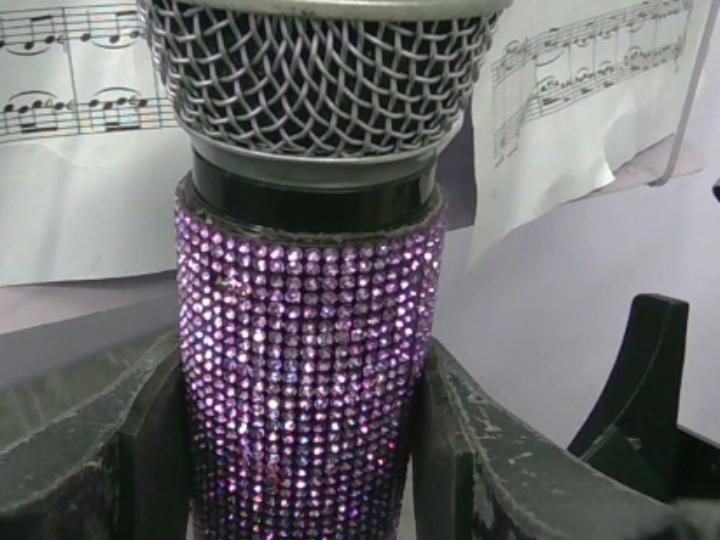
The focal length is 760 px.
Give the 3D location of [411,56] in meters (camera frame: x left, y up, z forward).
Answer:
(-0.006, 0.024, 0.086)

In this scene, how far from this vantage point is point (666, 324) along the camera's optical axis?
284 millimetres

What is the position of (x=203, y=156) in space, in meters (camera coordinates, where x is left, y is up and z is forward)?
(0.021, 0.015, 0.099)

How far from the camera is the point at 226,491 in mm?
117

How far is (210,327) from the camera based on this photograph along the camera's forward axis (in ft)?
0.354

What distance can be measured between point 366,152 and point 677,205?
62.6 centimetres

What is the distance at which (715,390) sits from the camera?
2.228ft

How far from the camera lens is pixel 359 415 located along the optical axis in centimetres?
11.2

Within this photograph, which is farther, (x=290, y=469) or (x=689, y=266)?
(x=689, y=266)

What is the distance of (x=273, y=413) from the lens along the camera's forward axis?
0.109 m

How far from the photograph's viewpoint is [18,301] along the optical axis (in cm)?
17.3

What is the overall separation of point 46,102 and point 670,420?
0.241 m

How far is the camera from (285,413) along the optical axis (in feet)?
0.357

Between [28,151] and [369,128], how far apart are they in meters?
0.109

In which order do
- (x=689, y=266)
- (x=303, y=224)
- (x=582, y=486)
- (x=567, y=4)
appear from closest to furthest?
(x=582, y=486)
(x=303, y=224)
(x=567, y=4)
(x=689, y=266)

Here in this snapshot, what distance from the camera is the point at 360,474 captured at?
11.7 cm

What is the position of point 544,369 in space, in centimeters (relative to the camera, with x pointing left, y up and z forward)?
(-18.7, -10.1, 77.4)

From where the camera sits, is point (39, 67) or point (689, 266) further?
point (689, 266)

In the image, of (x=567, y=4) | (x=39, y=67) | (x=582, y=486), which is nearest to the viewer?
(x=582, y=486)

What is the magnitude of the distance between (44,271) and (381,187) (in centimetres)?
10.9

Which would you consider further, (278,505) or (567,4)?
(567,4)
